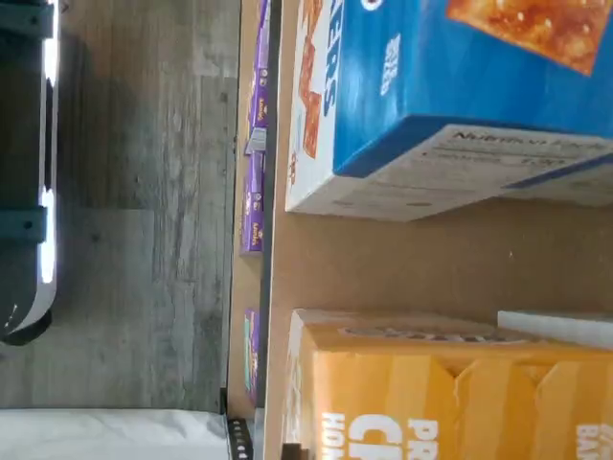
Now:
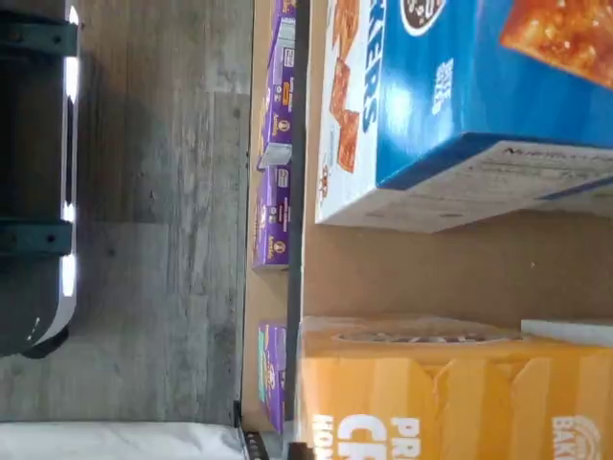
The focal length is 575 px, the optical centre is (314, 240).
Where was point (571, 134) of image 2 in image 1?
[523, 117]
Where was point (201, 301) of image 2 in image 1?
[187, 288]
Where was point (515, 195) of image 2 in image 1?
[480, 183]
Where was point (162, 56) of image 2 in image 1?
[147, 37]
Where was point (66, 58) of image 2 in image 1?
[45, 41]
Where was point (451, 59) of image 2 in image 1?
[398, 34]
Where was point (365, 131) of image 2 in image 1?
[325, 115]
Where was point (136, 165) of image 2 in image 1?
[121, 149]
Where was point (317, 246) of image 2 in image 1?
[287, 235]
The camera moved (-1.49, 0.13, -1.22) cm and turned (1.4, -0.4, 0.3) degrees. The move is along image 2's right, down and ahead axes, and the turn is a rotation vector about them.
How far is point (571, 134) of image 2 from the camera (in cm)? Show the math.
Match in image 1: (523, 117)
Lens distortion: small
Without the rotation = (523, 117) rotated by (-1.4, 0.4, -0.3) degrees = (526, 130)
Parallax in x = 526 − 571 = -45 px
Pixels from centre = 526 − 314 = 212 px
Depth = (focal length × move right − pixels from centre × move ahead) ÷ parallax = (575 × (-1.49) − 212 × (-1.22)) ÷ (-45) = (-856.75 − (-258.64)) ÷ (-45) = -598.11 ÷ (-45) = 13.3 cm
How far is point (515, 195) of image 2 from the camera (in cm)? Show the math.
Match in image 1: (480, 183)
Lens distortion: small
Without the rotation = (480, 183) rotated by (-1.4, 0.4, -0.3) degrees = (484, 196)
Parallax in x = 484 − 515 = -31 px
Pixels from centre = 484 − 314 = 170 px
Depth = (focal length × move right − pixels from centre × move ahead) ÷ parallax = (575 × (-1.49) − 170 × (-1.22)) ÷ (-31) = (-856.75 − (-207.4)) ÷ (-31) = -649.35 ÷ (-31) = 20.9 cm
